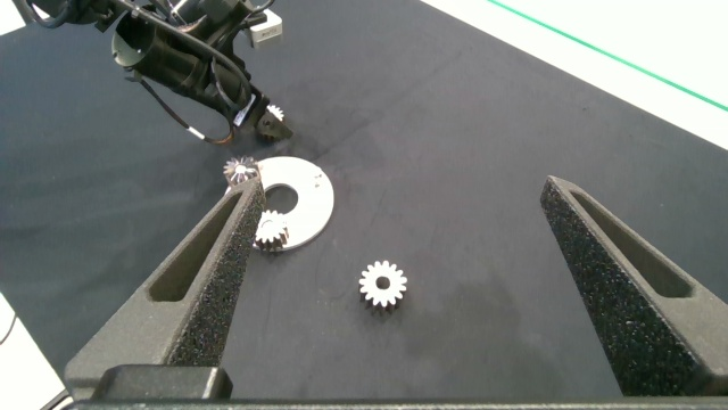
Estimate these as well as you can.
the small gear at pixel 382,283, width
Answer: 4.5 cm.
